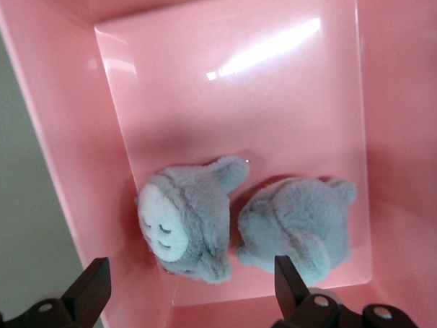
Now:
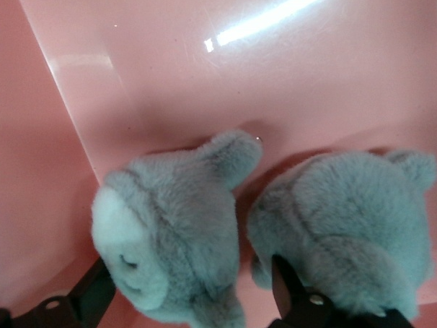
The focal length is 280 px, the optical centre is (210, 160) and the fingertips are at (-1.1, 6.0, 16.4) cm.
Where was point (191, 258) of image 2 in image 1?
[203, 229]
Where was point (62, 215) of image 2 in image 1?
[115, 201]
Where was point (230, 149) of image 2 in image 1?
[229, 168]
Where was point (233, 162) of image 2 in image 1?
[230, 175]
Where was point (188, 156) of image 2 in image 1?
[203, 169]
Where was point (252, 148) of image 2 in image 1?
[243, 168]
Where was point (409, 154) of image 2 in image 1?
[341, 182]
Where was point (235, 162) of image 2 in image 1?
[232, 176]
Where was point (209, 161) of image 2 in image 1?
[216, 174]
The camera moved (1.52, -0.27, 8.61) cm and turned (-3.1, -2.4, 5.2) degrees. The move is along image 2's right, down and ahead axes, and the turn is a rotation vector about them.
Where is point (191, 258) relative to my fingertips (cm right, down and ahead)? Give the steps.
Match in image 1: (203, 229)
Lens distortion: small
Corrected for the turn = (203, 229) rotated by (3.1, 2.4, -5.2) degrees = (220, 213)
Shift in y = 213 - 258 = -45 px
Pixels from centre = 213 - 160 = 53 px
Depth = (focal length * move down - pixels from centre * move ahead) / shift = (280 * (-0.27) - 53 * 8.61) / (-45) = (-75.6 - 456.33) / (-45) = -531.93 / (-45) = 11.8 cm
Right of the camera = (x - centre x) * depth / focal length = (191 - 210) * 11.8 / 280 = -0.8 cm
Down from the camera = (y - centre y) * depth / focal length = (258 - 160) * 11.8 / 280 = 4.1 cm
From the fingertips = (right, down, depth) - fingertips = (-0.8, 4.1, 11.8) - (-1.1, 6.0, 16.4) = (0.3, -1.9, -4.6) cm
Would the fingertips close on that exact spot? no
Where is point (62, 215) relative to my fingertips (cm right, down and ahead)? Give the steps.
Match in image 1: (115, 201)
Lens distortion: small
Corrected for the turn = (115, 201) rotated by (3.1, 2.4, -5.2) degrees = (132, 193)
Shift in x = 132 - 62 = 70 px
Pixels from centre = 132 - 210 = -78 px
Depth = (focal length * move right - pixels from centre * move ahead) / shift = (280 * 1.52 - (-78) * 8.61) / 70 = (425.6 - (-671.58)) / 70 = 1097.18 / 70 = 15.7 cm
Right of the camera = (x - centre x) * depth / focal length = (62 - 210) * 15.7 / 280 = -8.3 cm
Down from the camera = (y - centre y) * depth / focal length = (215 - 160) * 15.7 / 280 = 3.1 cm
From the fingertips = (right, down, depth) - fingertips = (-8.3, 3.1, 15.7) - (-1.1, 6.0, 16.4) = (-7.2, -2.9, -0.7) cm
Would the fingertips close on that exact spot? no
